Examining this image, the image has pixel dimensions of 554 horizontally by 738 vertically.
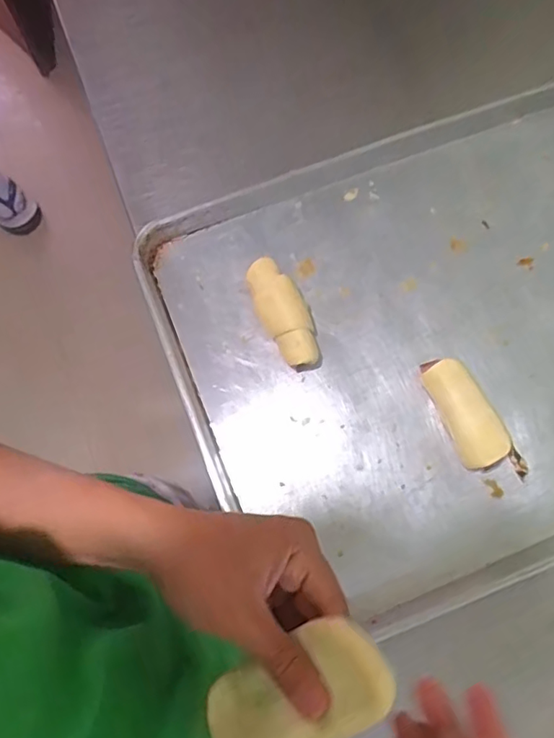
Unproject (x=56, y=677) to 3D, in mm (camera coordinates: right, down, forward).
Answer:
(-94, 132, 243)

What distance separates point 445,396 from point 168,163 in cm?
36.4

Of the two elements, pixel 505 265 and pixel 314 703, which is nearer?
pixel 314 703

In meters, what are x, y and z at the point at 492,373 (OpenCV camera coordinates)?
(0.198, 0.004, 0.523)

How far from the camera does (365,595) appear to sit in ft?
1.530

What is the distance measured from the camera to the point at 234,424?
20.06 inches

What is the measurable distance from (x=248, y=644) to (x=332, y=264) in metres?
0.356

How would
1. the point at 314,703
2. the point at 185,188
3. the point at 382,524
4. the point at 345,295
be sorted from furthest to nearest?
the point at 185,188
the point at 345,295
the point at 382,524
the point at 314,703

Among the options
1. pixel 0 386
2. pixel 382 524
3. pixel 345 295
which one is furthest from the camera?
pixel 0 386

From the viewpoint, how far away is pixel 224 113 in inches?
26.69

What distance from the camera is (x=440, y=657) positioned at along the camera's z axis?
448 millimetres

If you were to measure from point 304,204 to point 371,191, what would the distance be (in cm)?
7.0

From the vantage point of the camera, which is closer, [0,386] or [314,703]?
[314,703]

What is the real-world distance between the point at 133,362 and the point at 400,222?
155.7cm

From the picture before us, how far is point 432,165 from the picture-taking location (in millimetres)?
573

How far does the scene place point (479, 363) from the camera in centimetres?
52.5

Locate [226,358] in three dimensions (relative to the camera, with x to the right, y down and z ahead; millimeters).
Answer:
(-46, -10, 526)

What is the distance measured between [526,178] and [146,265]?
0.390 meters

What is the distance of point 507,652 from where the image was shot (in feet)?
1.501

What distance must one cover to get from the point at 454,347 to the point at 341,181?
0.202 metres

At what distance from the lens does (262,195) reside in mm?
557

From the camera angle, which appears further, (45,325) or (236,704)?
(45,325)

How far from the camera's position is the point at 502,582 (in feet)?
1.498
